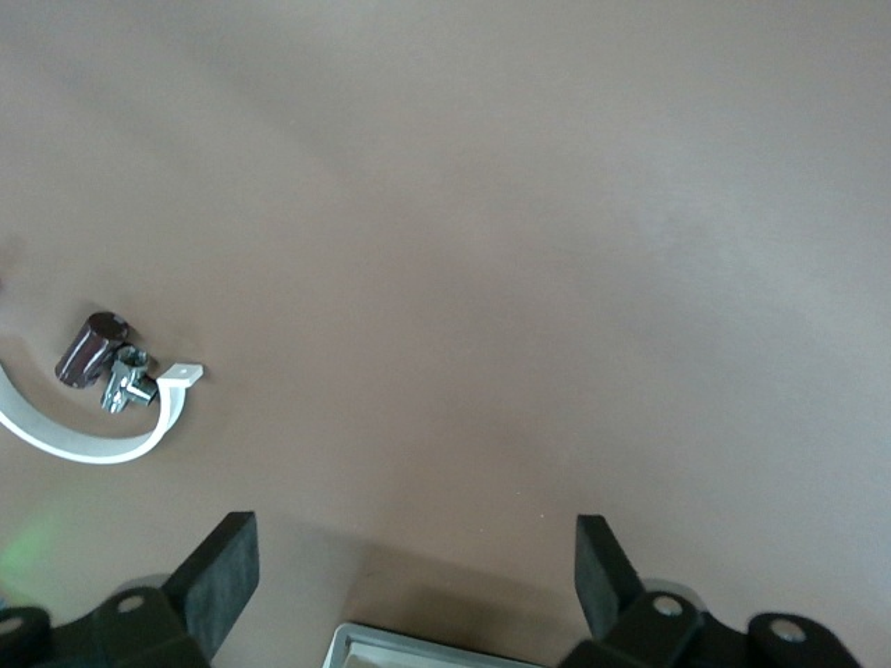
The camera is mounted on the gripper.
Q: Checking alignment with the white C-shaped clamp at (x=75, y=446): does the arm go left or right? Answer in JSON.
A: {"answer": "left"}
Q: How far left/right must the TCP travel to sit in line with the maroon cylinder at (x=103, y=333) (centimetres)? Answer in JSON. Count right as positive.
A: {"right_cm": -25}
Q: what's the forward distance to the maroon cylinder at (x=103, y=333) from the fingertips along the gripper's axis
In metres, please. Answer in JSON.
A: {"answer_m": 0.25}
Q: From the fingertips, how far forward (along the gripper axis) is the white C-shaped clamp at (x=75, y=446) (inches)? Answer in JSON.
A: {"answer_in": 12}
